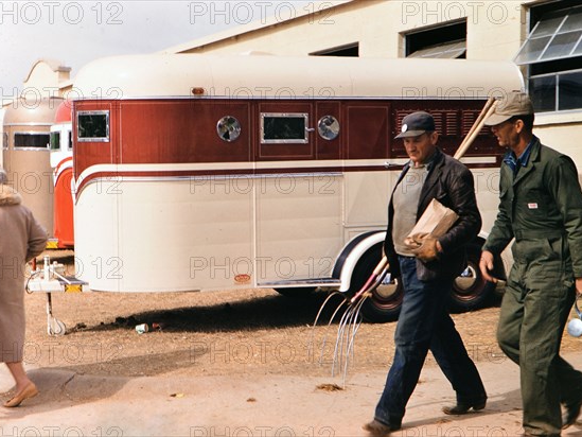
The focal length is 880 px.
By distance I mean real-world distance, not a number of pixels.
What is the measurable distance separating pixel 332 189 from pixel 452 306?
2.04 m

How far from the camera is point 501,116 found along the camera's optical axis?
529 centimetres

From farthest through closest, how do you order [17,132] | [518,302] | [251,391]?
[17,132] > [251,391] > [518,302]

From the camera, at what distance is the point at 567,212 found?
5011 millimetres

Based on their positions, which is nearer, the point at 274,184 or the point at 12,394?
the point at 12,394

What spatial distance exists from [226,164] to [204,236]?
77 centimetres

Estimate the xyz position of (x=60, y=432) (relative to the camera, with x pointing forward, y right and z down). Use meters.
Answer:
(5.92, -1.54, 1.43)

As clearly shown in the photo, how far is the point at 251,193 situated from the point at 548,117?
4.88 metres

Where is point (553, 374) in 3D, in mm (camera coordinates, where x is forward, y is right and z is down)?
(5136, 1527, 908)

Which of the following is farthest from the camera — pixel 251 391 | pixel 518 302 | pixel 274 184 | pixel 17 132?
pixel 17 132

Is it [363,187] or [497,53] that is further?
[497,53]

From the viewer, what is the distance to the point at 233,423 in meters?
6.01

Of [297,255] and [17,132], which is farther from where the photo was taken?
[17,132]

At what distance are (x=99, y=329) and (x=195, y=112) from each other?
8.71 feet

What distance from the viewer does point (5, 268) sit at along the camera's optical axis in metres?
6.42

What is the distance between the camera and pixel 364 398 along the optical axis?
21.5 feet

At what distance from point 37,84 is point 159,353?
25.2 meters

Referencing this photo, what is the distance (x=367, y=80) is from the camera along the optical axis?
9.70 meters

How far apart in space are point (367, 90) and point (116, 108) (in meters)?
2.71

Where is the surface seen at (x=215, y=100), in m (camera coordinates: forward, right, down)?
(9.13, -0.78, -1.22)

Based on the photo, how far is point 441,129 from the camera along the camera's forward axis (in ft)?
32.9

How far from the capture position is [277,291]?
473 inches

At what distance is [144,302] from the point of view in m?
11.6
